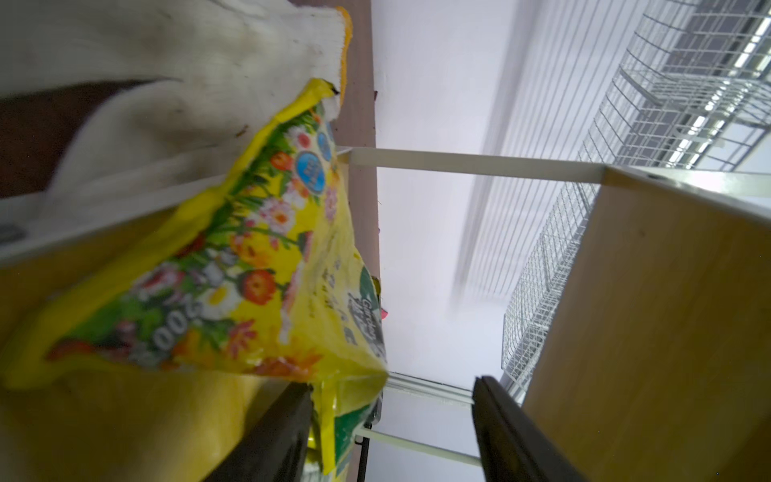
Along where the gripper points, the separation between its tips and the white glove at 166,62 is 4 centimetres.
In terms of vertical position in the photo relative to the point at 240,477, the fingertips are further up.
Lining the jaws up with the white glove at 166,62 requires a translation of 7 centimetres to the left and 10 centimetres up.
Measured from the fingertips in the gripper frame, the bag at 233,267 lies 4 centimetres to the left, 5 centimetres up and 1 centimetre back.
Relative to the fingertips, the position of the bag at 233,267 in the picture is higher.
